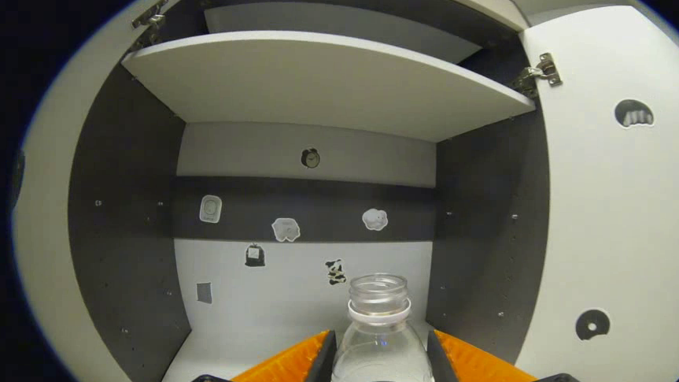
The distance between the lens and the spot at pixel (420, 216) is 45 cm.
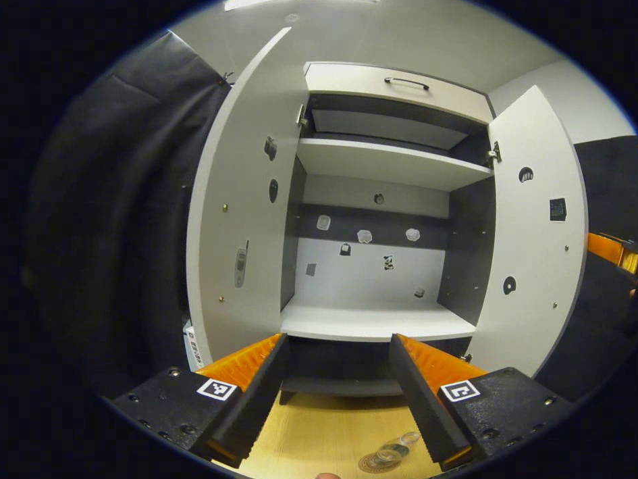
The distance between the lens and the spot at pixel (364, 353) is 56 cm.
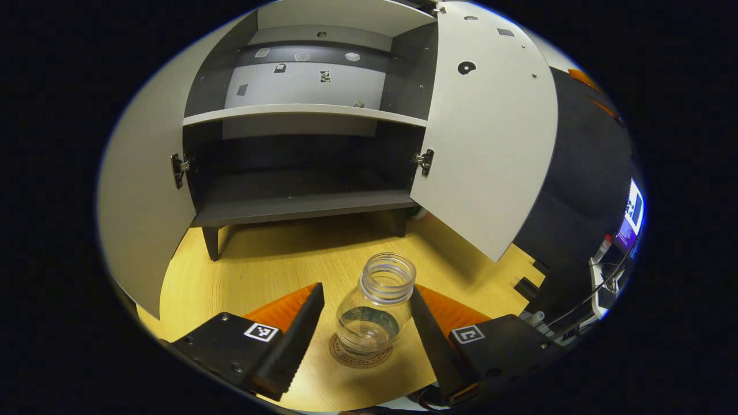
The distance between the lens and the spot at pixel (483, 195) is 24 cm.
